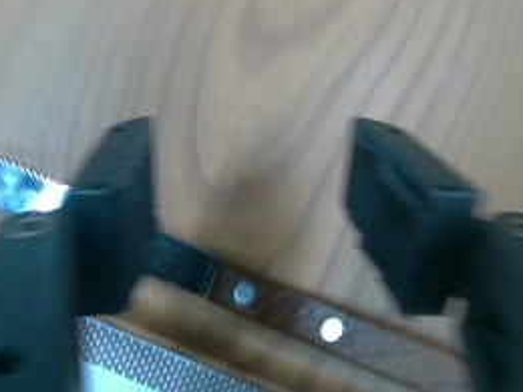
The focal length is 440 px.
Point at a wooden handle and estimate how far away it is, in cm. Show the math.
Position in the image: (383, 348)
Endpoints: (336, 355), (353, 316)
Size in pixels = √((353 - 336)² + (355 - 316)²) = 43 px
Real size ≈ 1.3 cm
Depth = focal length × real size / size in pixels = 440 × 1.3 / 43 = 13.3 cm
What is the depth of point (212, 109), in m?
0.143
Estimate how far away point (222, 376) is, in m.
0.133
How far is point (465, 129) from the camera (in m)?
0.146
